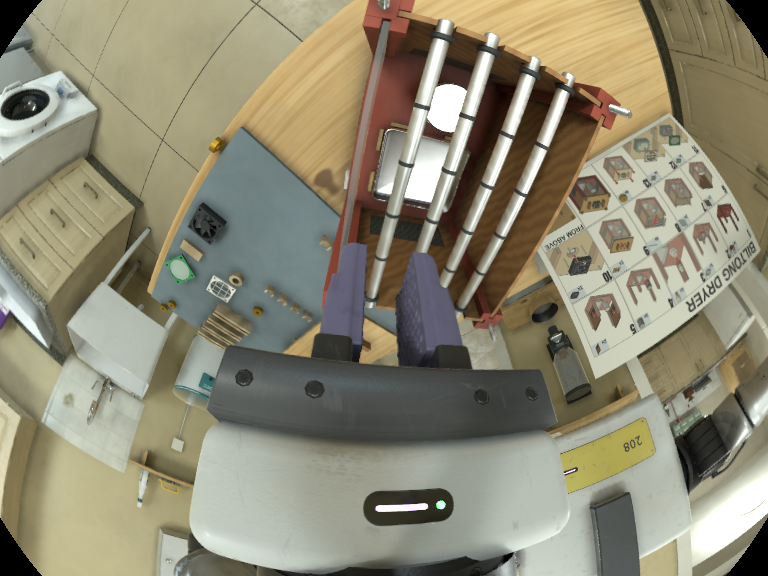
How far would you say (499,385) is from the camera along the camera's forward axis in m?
0.07

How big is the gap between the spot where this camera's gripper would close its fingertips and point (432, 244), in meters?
0.23

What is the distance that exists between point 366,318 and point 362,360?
164 millimetres

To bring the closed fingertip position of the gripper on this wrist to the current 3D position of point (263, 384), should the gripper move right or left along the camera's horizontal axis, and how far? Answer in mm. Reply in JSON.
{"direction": "left", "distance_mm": 28}

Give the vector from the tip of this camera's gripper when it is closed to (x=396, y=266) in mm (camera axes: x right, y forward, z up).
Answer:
(14, 163, 19)

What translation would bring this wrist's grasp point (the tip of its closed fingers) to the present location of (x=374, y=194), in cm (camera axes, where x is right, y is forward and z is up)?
(-1.3, 22.6, 12.5)

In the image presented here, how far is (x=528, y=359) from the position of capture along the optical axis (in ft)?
4.46

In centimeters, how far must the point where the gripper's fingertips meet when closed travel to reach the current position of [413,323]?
3.6

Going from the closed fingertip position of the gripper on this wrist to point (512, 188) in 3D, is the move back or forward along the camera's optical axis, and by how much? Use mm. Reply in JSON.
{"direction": "forward", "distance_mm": 109}

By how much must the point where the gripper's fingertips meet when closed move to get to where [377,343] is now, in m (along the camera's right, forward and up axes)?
(-0.015, 0.494, -0.135)

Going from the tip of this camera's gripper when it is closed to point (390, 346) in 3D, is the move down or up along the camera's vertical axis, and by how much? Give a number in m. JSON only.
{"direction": "down", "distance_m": 0.145}

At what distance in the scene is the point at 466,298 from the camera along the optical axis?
24.8 cm

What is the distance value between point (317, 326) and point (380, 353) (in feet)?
0.58

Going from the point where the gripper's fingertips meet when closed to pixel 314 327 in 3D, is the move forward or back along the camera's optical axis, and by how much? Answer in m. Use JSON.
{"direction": "forward", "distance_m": 0.448}

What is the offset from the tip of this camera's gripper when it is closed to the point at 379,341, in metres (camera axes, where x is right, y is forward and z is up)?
(-0.010, 0.489, -0.129)

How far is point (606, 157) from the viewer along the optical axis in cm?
30.3

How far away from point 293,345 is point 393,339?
244 millimetres

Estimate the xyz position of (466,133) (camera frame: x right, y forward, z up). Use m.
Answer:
(0.052, 0.145, 0.097)

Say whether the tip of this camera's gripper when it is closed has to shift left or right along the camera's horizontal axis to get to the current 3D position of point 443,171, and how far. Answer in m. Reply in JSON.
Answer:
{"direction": "right", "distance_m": 0.040}

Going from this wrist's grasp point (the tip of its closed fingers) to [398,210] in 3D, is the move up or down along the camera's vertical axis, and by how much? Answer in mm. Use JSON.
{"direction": "up", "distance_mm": 50}
